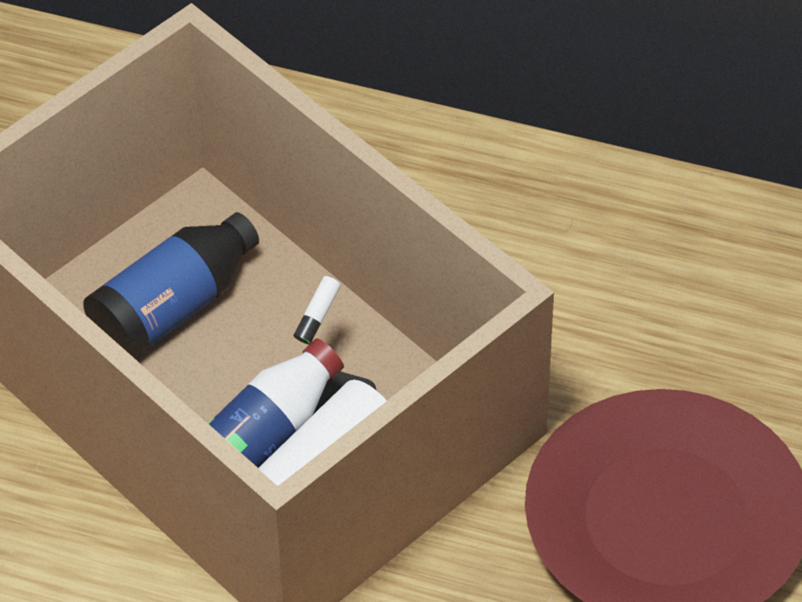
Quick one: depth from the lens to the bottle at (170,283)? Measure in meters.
2.26m
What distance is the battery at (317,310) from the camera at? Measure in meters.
2.21m
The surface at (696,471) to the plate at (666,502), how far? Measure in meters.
0.04m
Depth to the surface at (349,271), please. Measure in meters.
2.30m
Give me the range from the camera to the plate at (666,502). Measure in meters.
2.20m
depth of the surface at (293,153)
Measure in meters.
2.26m
